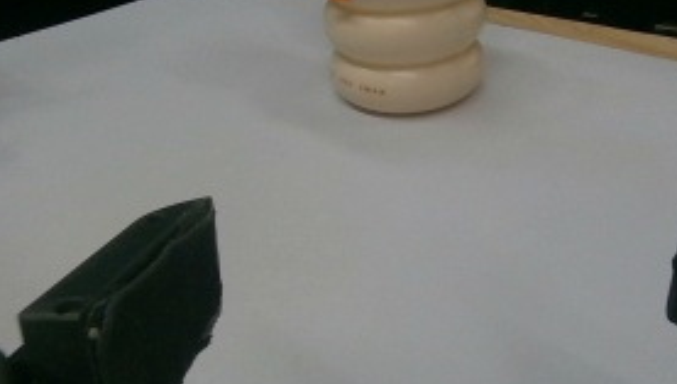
**Who is nearer to the camera, point (387, 380) or the cup located at (402, 15)?**
Point (387, 380)

**How far back is point (23, 218) relative to point (600, 265), as seen by the camera? Use mm.**
Approximately 82 millimeters

**For this image, determine the depth of point (164, 99). Use mm.**
Approximately 394 millimeters

**I need to know: is point (648, 23) over 4000 millimeters from the camera? (yes/no)**
No

